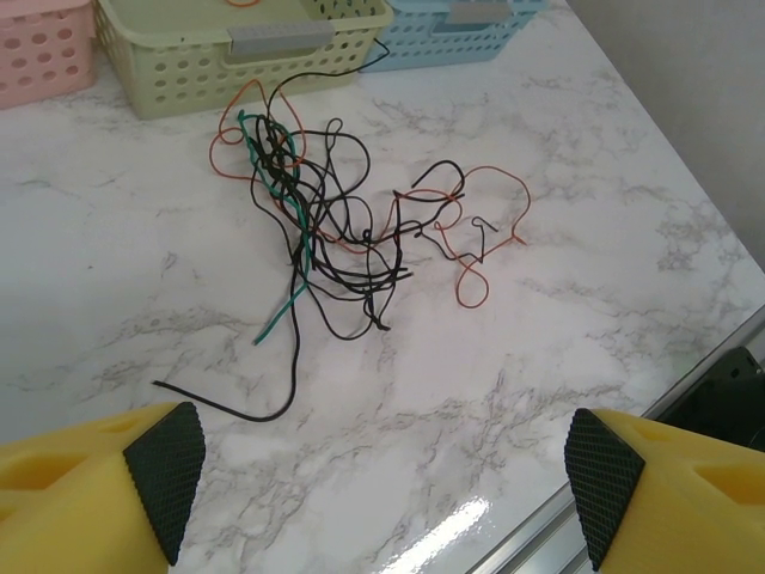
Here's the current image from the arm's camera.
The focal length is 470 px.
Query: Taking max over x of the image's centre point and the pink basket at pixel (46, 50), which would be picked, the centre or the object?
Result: the centre
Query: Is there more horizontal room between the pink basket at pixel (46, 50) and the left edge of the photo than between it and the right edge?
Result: no
